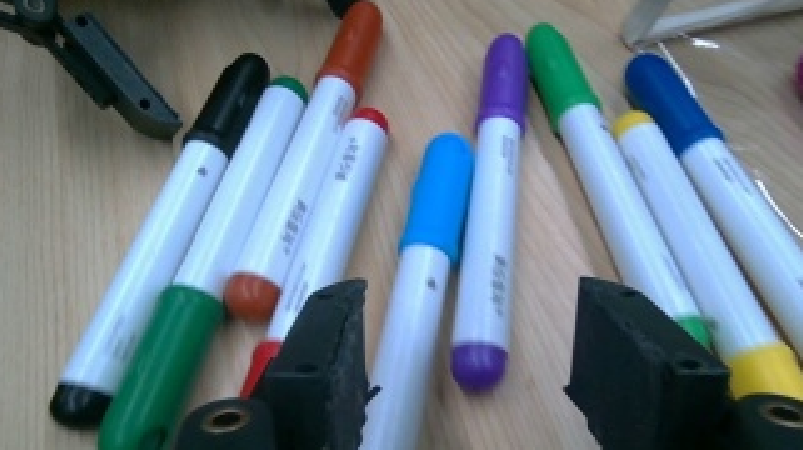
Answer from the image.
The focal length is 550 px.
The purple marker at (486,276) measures 0.012m across.
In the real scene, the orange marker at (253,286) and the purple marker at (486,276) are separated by 0.063m, point to point.
